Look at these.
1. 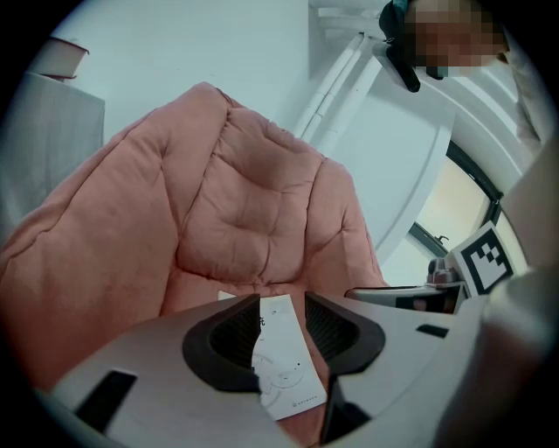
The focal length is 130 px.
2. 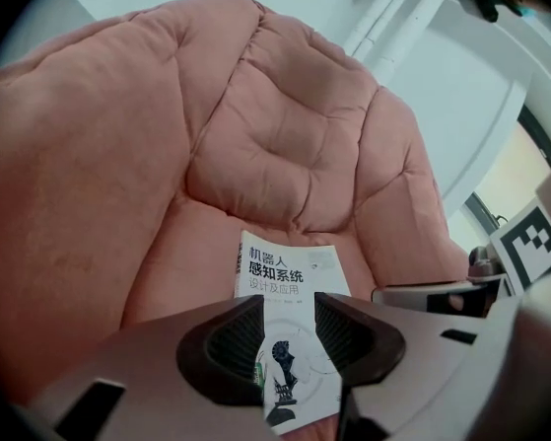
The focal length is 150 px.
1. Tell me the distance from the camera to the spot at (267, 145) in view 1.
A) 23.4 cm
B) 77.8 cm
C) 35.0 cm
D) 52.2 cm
C
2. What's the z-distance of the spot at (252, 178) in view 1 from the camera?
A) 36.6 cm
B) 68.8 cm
A
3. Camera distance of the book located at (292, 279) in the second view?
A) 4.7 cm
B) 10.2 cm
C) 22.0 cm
C
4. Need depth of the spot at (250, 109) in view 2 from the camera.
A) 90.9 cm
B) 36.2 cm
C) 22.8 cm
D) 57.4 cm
C
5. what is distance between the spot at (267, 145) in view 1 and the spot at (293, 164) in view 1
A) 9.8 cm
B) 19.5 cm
A
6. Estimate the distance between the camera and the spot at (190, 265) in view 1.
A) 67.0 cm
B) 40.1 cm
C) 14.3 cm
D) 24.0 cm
D
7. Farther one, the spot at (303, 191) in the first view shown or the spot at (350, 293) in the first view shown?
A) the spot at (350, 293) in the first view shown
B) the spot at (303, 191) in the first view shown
B
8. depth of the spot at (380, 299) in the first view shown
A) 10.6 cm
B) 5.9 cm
A
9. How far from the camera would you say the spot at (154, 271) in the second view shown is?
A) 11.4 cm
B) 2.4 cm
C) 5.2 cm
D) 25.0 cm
A
